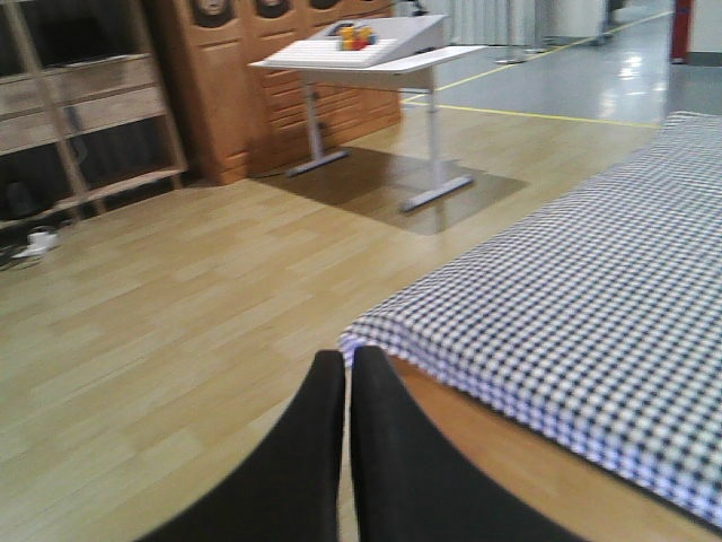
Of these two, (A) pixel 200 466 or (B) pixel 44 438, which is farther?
(B) pixel 44 438

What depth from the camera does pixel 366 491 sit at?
83mm

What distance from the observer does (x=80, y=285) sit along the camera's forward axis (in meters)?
2.394

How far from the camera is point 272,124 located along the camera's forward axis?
3.502 metres

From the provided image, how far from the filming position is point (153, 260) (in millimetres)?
2524

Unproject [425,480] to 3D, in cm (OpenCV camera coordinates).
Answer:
(1.1, 3.3, 8.1)

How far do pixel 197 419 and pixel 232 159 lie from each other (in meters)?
2.104

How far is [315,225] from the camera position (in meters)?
2.658

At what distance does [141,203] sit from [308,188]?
99.0 cm

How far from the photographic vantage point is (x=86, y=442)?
151.8 centimetres

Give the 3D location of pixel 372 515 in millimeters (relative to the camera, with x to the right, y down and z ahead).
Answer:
(4, 36, 75)

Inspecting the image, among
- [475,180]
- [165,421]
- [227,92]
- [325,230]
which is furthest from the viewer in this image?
[227,92]

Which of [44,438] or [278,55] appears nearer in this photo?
[44,438]

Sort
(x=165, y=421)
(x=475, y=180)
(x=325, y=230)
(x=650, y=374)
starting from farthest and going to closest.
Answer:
(x=475, y=180) > (x=325, y=230) > (x=165, y=421) > (x=650, y=374)

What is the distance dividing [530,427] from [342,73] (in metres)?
2.119

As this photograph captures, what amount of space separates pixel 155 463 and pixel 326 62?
1907 mm

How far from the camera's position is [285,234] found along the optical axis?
8.548 ft

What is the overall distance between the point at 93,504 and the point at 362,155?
2632 mm

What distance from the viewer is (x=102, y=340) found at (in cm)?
197.3

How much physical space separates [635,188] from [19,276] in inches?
98.48

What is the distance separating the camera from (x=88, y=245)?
2783 millimetres

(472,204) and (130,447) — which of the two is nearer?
(130,447)

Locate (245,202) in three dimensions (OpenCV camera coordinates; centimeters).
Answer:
(-55.4, -24.9, 307.1)
